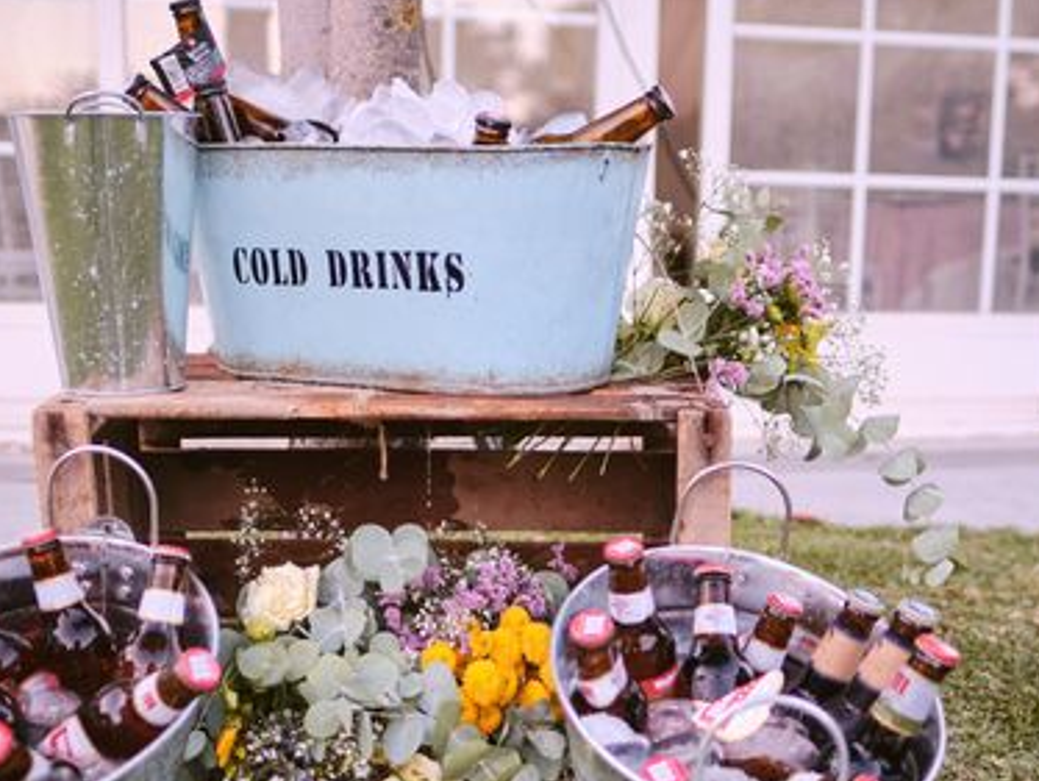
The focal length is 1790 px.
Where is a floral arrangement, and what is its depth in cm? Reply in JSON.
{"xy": [773, 346], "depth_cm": 144.8}
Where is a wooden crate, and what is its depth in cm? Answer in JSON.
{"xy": [390, 465], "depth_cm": 162.8}
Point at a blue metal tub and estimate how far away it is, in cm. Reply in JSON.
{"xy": [420, 262], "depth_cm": 133.4}
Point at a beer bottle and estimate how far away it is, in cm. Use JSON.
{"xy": [131, 712], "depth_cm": 119.1}
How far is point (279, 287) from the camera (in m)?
1.392
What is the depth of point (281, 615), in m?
1.328
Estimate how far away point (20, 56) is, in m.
2.718
